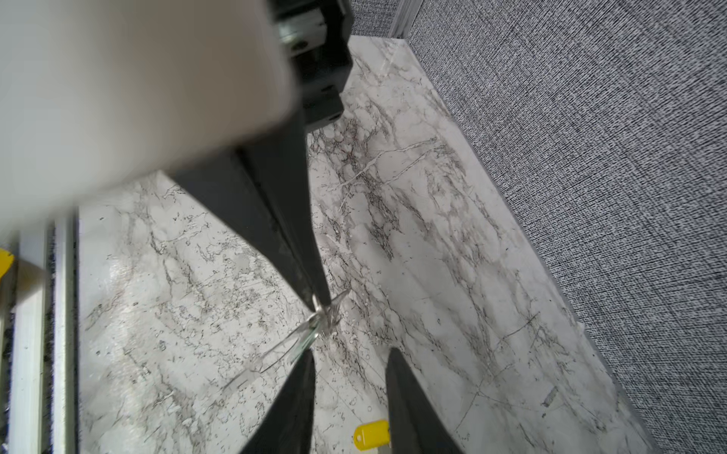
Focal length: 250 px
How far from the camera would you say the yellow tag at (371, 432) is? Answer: 30.5 cm
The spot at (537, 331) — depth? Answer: 44.0 cm
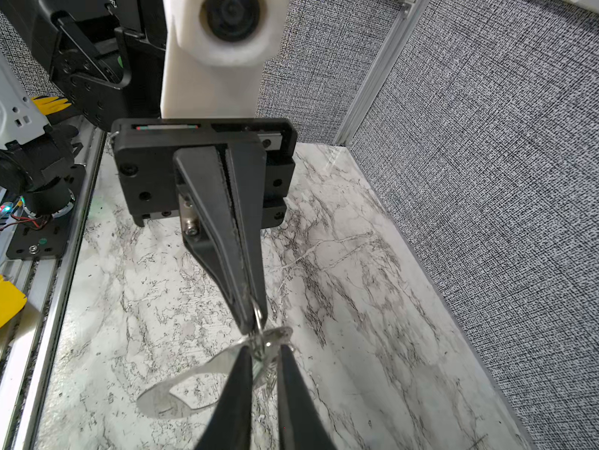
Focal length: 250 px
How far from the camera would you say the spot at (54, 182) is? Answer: 34.6 cm
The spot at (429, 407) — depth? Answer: 45.5 cm
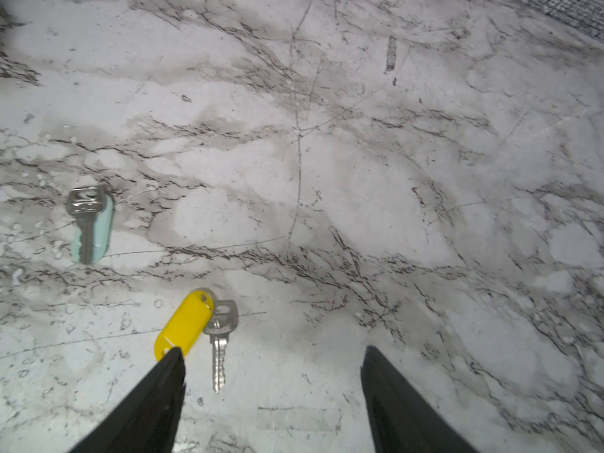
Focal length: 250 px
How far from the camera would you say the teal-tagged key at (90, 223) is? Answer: 16.5 cm
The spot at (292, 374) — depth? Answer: 18.1 cm
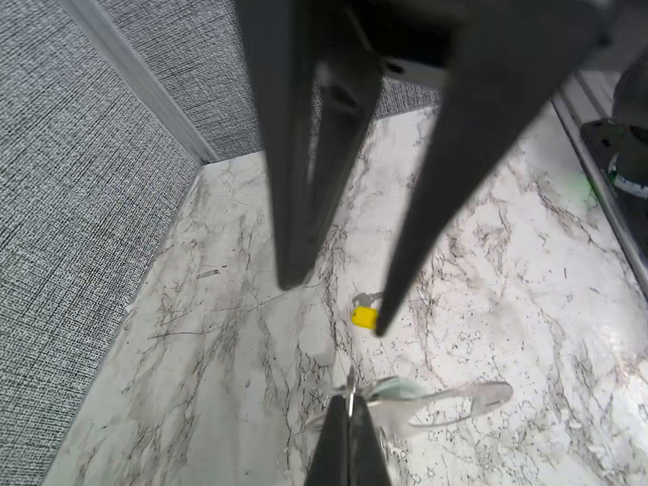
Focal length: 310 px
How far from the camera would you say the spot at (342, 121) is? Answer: 10.8 cm
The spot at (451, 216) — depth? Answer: 6.4 cm
